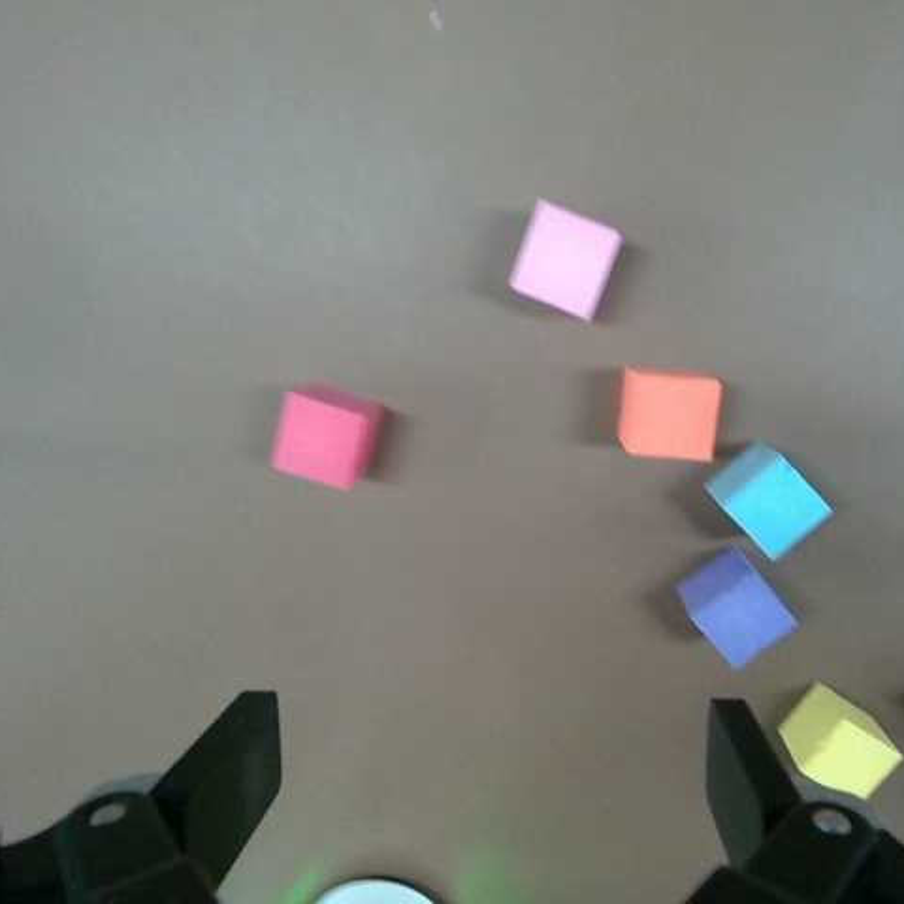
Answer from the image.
Operator: Turn the picture a full 360 degrees. Is the pink block @ column 565, row 255 now to the right or left of the pink cube @ column 328, row 432?
Robot: Right.
Operator: Would moving the pink cube @ column 328, row 432 leftward in the camera view bring it horizontally closer to the pink block @ column 565, row 255?
Robot: No.
Operator: If I rotate the picture 90 degrees clockwise, is the gripper above or below the orange block @ column 671, row 409?
Robot: Above.
